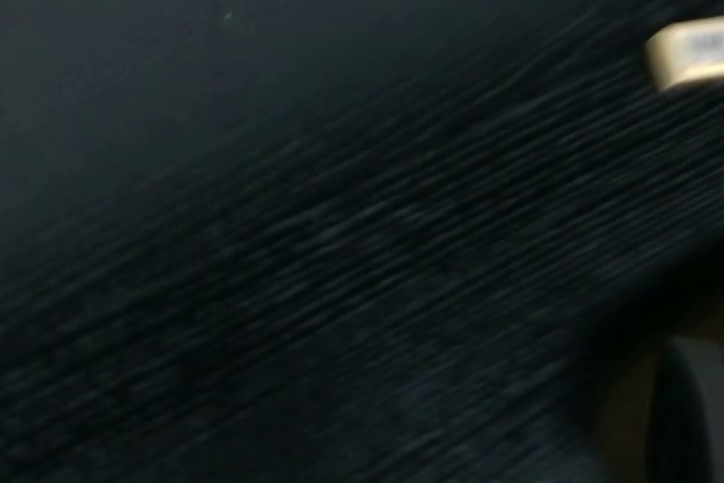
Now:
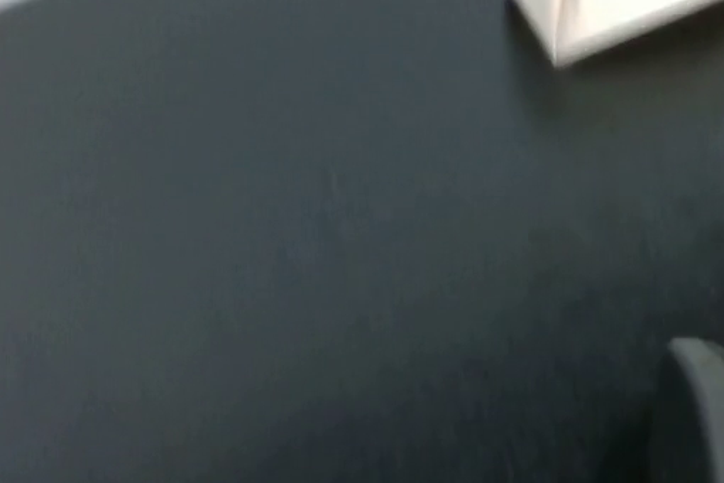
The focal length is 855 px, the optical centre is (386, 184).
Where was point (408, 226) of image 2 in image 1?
[328, 104]
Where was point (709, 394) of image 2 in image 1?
on the gripper
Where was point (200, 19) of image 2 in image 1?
out of view
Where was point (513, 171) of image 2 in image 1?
[459, 28]
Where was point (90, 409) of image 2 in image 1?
out of view
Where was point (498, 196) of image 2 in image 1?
[442, 63]
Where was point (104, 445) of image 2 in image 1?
out of view
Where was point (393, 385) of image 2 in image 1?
[322, 315]
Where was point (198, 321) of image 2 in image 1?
[50, 242]
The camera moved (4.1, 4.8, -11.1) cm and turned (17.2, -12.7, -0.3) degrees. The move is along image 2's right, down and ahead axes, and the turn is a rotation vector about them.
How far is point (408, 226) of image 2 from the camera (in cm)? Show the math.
Match in image 1: (328, 104)
Lens distortion: small
Corrected for the turn = (328, 104) rotated by (-17.2, 12.7, 0.3) degrees = (521, 365)
Shift in y = 365 - 226 = 139 px
Pixels from centre = 365 - 184 = 181 px
Depth = (focal length * move down - pixels from centre * move ahead) / shift = (855 * 4.8 - 181 * (-11.1)) / 139 = (4104 - (-2009.1)) / 139 = 6113.1 / 139 = 44.0 cm
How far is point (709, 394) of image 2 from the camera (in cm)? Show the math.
Match in image 1: it moves with the camera, so can't triangulate
Depth ≈ 9.3 cm
